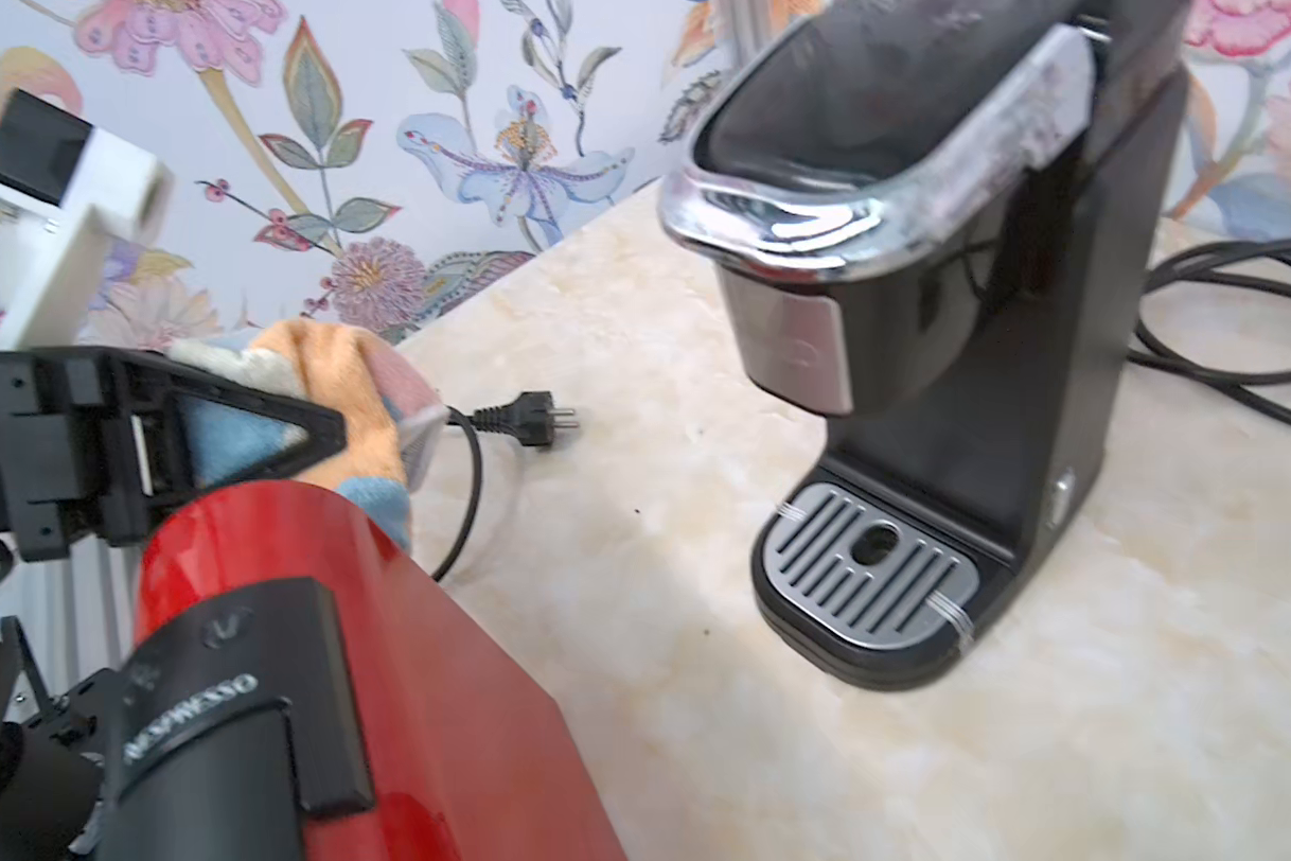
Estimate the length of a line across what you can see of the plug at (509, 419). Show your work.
Physical size ≈ 7.5 cm
Endpoints: (470, 419), (577, 419)
Size in the image = 577 - 470 = 107 px
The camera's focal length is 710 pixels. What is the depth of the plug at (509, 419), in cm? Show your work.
Distance from the camera = focal length · physical size / size in the image = 710 · 7.5 / 107 = 49.8 cm
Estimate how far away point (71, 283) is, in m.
0.257
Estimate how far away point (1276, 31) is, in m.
0.411
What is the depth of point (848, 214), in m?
0.177
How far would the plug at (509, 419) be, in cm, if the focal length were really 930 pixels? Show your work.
Distance from the camera = focal length · physical size / size in the image = 930 · 7.5 / 107 = 65.2 cm
